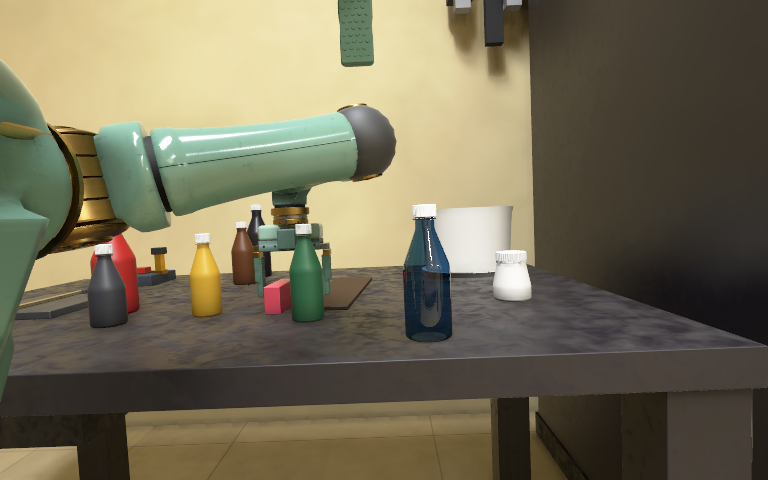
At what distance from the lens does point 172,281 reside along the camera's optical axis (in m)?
1.280

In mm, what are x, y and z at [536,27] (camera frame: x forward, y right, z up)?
(1572, 565, 787)

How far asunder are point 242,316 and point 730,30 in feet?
3.143

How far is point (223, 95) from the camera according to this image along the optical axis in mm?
1878

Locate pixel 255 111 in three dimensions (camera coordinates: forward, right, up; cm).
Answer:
(188.1, -56.9, 56.9)

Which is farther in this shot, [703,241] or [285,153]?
[703,241]

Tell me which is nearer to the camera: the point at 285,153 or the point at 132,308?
the point at 285,153

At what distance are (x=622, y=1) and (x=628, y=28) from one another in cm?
7.7

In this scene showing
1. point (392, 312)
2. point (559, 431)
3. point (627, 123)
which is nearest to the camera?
point (392, 312)

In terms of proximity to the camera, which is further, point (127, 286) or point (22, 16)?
point (22, 16)

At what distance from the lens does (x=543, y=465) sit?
60.06 inches

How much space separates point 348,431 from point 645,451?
4.857 feet

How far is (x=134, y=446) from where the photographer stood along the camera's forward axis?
5.852 ft

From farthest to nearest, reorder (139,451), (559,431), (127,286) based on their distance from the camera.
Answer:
1. (139,451)
2. (559,431)
3. (127,286)

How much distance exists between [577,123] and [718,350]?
3.083ft

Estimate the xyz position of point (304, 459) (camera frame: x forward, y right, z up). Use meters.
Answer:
(1.631, -0.306, -0.843)

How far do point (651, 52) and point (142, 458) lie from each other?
7.017 feet

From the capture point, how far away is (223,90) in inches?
73.90

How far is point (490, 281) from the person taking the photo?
1021mm

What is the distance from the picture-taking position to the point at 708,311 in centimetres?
77.8

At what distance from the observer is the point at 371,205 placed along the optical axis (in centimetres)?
189.8

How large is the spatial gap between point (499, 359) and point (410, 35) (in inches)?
67.41

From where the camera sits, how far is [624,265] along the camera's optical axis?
1.050 m
